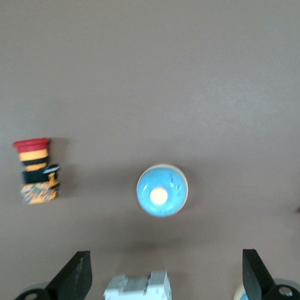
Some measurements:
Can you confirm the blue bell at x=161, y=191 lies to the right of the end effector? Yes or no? No.
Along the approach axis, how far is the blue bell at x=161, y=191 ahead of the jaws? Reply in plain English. Close to 13.2 cm.
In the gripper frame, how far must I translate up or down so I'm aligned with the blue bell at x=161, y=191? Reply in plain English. Move 1.0 cm up.
